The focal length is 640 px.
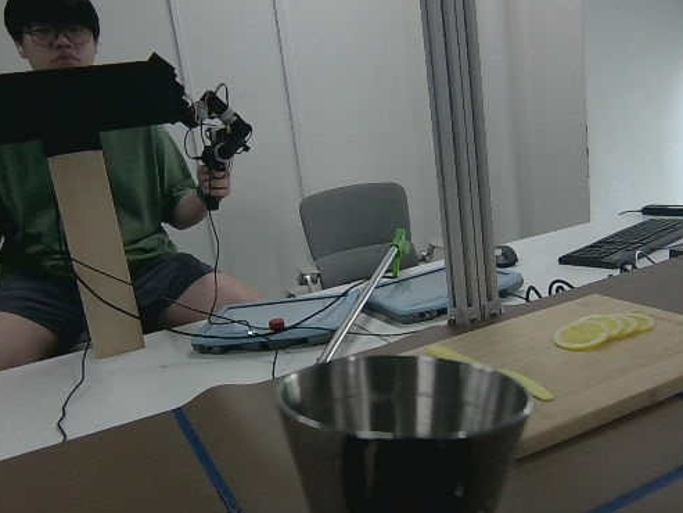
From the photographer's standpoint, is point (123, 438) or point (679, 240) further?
point (679, 240)

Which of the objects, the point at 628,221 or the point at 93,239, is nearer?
the point at 93,239

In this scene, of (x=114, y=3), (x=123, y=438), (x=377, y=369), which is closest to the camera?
(x=377, y=369)

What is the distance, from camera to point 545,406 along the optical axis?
1.824 ft

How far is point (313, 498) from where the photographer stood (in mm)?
210

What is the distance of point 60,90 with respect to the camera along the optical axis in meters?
1.161

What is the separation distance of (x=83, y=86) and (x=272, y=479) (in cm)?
90.2

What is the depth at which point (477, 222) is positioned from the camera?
0.809 metres

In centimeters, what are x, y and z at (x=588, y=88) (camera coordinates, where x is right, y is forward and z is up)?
(97.3, 256.0, 66.4)

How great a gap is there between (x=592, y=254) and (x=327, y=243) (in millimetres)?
1242

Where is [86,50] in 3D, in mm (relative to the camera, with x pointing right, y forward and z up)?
(-607, 1556, 489)

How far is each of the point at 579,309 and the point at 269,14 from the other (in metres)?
2.217

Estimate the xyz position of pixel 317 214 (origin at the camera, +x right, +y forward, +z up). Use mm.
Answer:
(-90, 2483, 162)

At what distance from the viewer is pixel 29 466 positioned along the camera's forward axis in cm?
62.1

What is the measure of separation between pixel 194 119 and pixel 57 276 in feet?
1.771

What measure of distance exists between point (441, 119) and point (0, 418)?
2.698 feet

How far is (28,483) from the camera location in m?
0.588

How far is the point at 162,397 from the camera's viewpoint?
40.04 inches

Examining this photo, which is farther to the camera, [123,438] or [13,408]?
[13,408]

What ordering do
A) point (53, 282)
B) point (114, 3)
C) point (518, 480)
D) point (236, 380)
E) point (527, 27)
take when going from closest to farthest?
point (518, 480), point (236, 380), point (53, 282), point (114, 3), point (527, 27)

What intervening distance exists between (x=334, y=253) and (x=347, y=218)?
144 mm

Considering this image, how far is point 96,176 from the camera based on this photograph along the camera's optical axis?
1212 millimetres

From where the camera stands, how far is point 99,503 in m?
0.536
